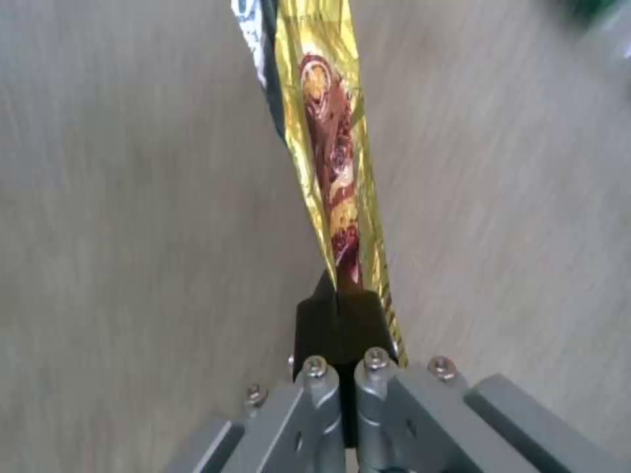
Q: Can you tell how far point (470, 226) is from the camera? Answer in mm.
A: 256mm
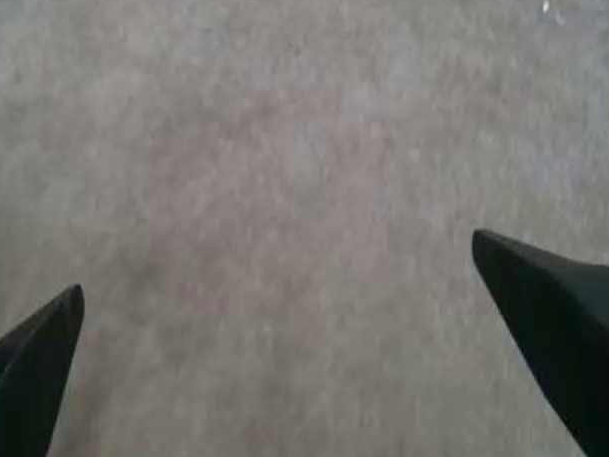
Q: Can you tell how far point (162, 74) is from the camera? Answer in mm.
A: 459mm
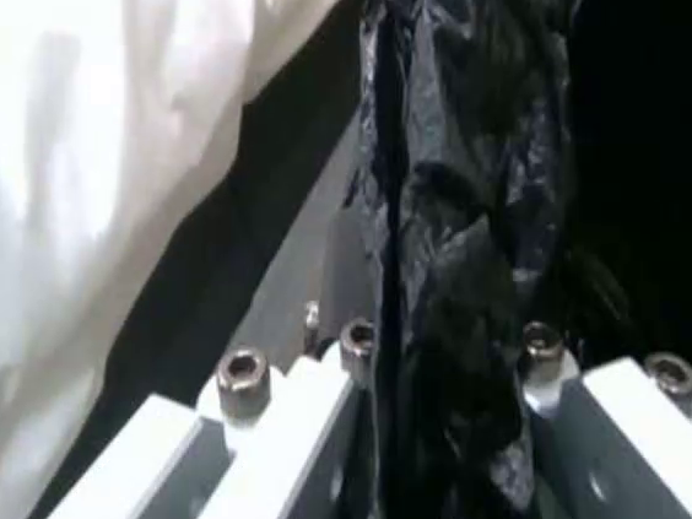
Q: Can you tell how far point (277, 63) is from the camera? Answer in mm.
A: 483mm
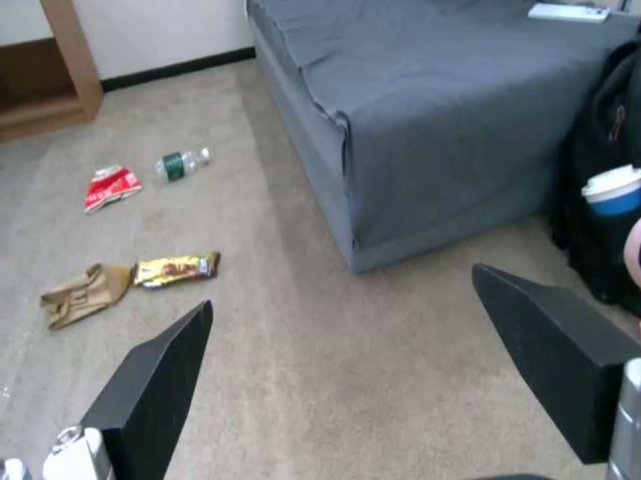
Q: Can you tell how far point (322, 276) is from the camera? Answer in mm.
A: 766mm
